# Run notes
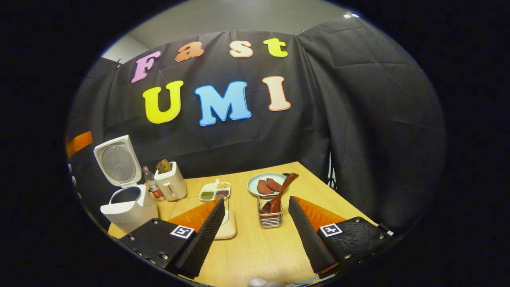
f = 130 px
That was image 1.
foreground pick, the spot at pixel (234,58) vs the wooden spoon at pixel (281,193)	The wooden spoon at pixel (281,193).
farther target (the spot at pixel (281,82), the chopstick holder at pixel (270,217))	The spot at pixel (281,82).
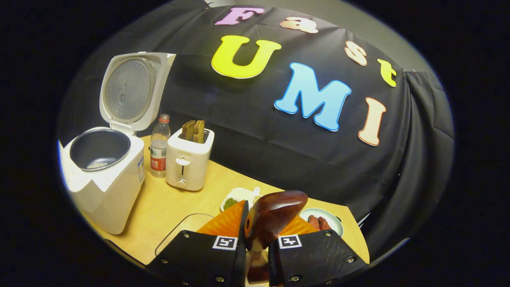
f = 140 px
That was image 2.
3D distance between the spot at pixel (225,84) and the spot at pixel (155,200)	59.0 centimeters.
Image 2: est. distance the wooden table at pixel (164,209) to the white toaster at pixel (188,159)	16.6 centimeters.
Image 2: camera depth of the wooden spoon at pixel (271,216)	6.2 centimeters.
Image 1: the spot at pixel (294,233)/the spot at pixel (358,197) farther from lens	The spot at pixel (358,197).
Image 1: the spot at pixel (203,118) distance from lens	75.4 centimeters.
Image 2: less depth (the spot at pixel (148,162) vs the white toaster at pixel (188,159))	The white toaster at pixel (188,159).
